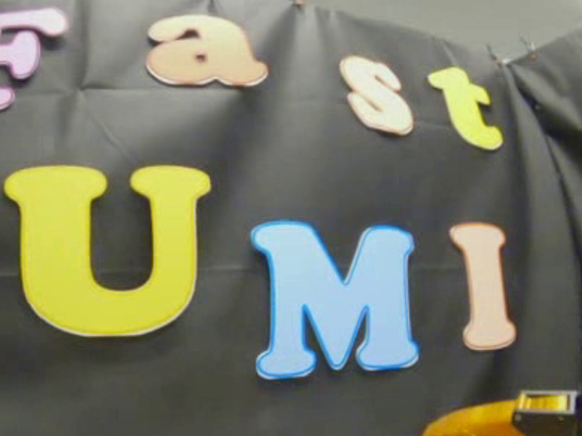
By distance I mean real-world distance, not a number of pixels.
[request] How far is it from pixel (24, 191) over to pixel (195, 194)? Tell me briefly.
[reply] Estimated: 31 cm.
[request] What's the range from the camera to pixel (51, 432)? Tell me briefly.
[reply] The depth is 65 cm.
[request] What's the distance from my viewpoint to pixel (195, 194)? Tell me briefly.
[reply] It's roughly 88 cm from the lens.
[request] How far apart are pixel (60, 389) and pixel (308, 155) in real space, point to point? Tell me briefly.
[reply] Around 73 cm, point to point.
